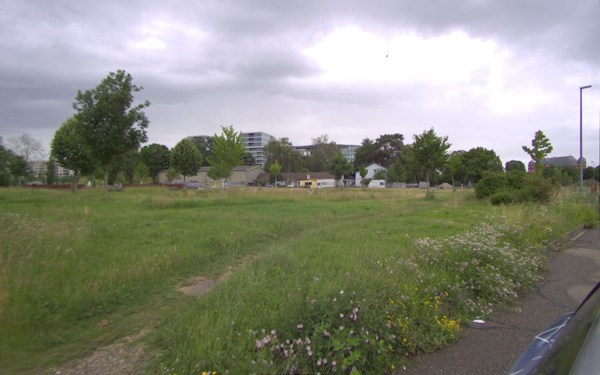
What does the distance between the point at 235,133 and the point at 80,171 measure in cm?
1692

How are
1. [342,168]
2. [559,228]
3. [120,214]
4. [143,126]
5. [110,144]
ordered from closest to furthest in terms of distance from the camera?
[559,228], [120,214], [110,144], [143,126], [342,168]

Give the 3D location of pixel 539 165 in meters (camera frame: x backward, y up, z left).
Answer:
(-24.72, 1.42, -19.38)

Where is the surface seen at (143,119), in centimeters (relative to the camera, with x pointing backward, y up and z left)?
(-2394, 478, 1178)

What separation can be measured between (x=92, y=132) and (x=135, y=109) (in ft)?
10.7

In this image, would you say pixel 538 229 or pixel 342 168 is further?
pixel 342 168

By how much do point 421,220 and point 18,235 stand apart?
1019 cm

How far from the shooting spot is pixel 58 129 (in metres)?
30.9

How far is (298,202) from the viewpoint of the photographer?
2063 centimetres

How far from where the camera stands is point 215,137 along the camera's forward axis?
31.7 m

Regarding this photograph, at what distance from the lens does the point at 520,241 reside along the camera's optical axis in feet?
19.2

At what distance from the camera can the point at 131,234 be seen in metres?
7.82

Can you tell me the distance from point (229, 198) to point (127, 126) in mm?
9255

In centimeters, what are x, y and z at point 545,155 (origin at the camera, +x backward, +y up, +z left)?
(-2465, 220, -1981)

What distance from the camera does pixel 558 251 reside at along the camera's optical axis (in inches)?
276

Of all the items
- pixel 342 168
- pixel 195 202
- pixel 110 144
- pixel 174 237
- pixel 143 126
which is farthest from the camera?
pixel 342 168

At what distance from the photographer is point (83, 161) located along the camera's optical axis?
112 ft

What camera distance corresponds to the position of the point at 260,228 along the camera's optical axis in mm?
8743

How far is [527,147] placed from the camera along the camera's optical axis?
83.4 ft

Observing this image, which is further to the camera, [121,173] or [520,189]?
[121,173]

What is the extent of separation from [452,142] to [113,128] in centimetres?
2420

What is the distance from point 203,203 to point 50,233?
38.7ft

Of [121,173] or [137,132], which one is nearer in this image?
[137,132]
